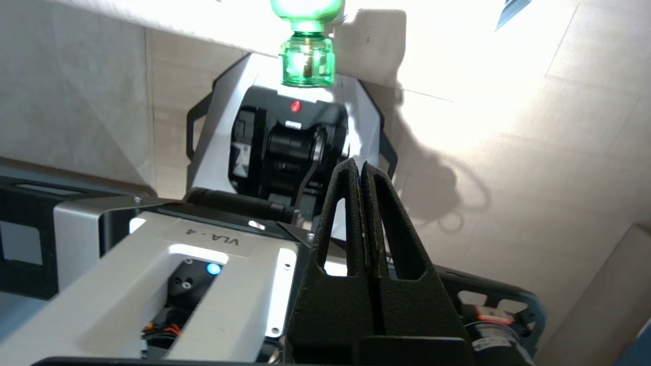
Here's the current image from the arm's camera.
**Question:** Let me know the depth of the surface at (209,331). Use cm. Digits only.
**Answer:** 28.1

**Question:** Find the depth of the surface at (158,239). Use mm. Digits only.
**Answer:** 369

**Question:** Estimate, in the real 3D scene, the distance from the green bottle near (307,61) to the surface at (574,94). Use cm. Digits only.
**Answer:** 110.7

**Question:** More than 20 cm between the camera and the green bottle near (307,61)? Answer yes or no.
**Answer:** yes

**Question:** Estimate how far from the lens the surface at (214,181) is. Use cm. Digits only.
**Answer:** 101.9

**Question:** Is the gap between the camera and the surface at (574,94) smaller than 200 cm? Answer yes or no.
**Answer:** yes

